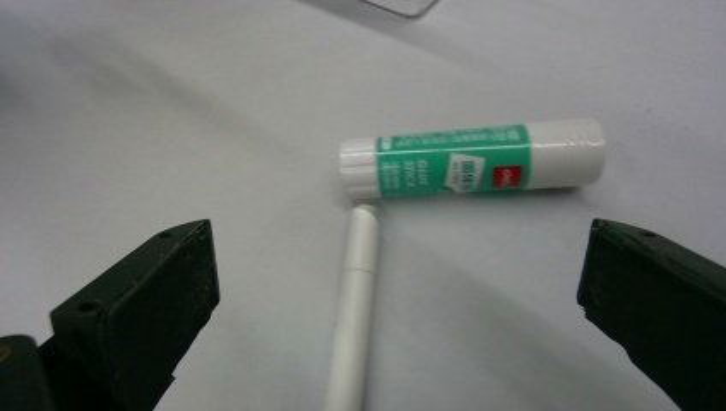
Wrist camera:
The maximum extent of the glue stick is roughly 96 millimetres.
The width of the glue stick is 24 millimetres.
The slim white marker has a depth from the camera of 123 millimetres.
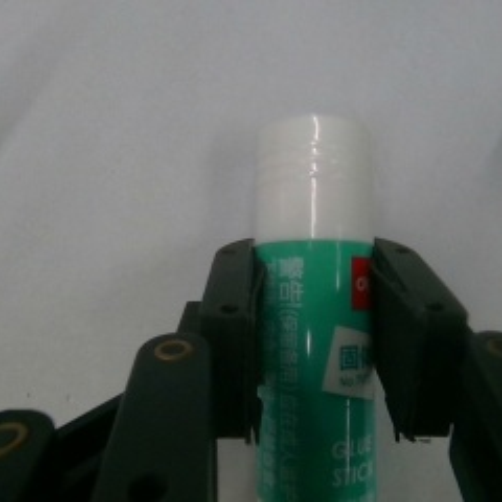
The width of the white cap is 21 millimetres.
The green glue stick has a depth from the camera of 78 millimetres.
